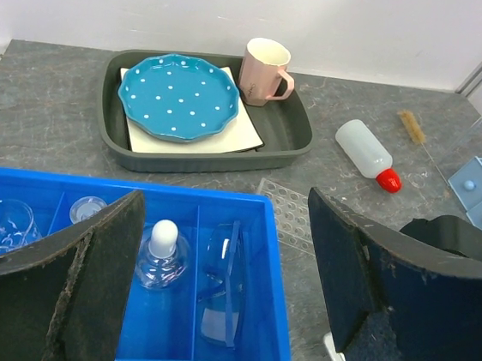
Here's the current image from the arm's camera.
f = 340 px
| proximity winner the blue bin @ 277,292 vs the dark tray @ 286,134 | The blue bin |
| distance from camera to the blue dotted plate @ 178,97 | 56.8 centimetres |
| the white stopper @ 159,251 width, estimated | 2.6 centimetres |
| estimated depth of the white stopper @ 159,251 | 35.7 centimetres |
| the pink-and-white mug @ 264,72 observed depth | 59.6 centimetres |
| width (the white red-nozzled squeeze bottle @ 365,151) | 6.1 centimetres |
